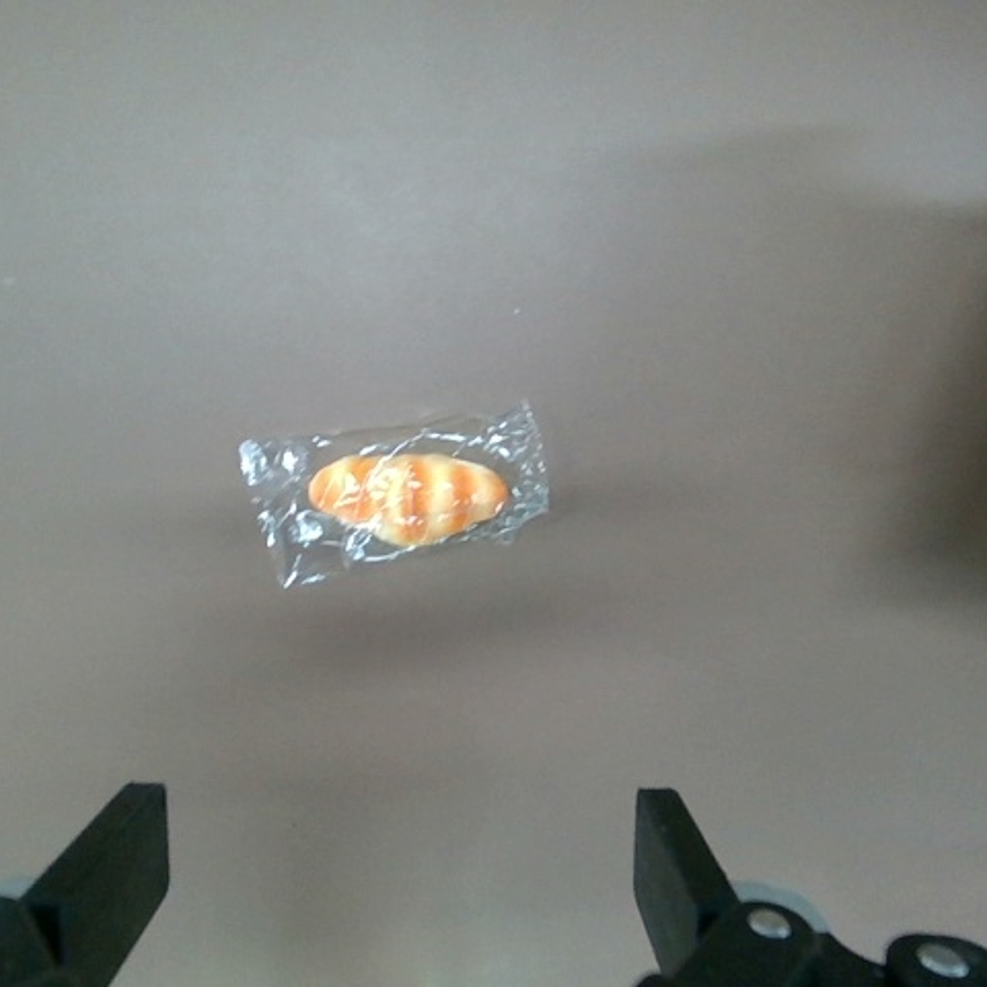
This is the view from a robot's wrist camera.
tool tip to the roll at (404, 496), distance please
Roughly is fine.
roughly 37 cm
